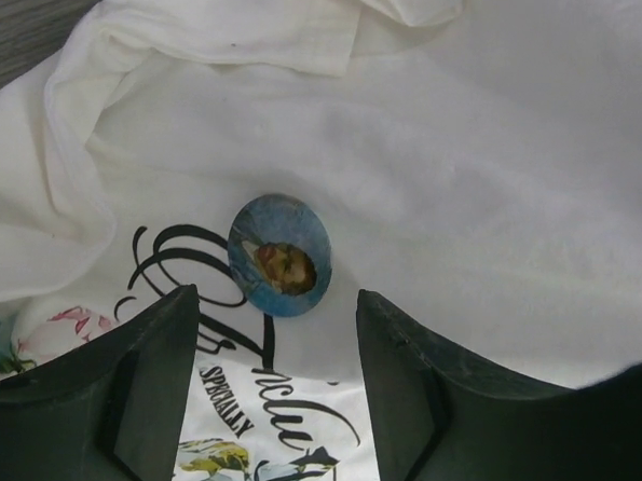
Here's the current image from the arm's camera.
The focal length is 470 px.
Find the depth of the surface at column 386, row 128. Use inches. 8.4 inches.
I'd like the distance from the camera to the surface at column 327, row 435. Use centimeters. 24.0 centimeters.
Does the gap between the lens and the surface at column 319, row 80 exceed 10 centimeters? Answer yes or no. Yes.
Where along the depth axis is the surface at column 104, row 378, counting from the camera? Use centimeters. 7.3 centimeters.
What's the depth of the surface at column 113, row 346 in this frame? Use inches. 3.5 inches.
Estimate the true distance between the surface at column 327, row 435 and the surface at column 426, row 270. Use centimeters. 9.9 centimeters.
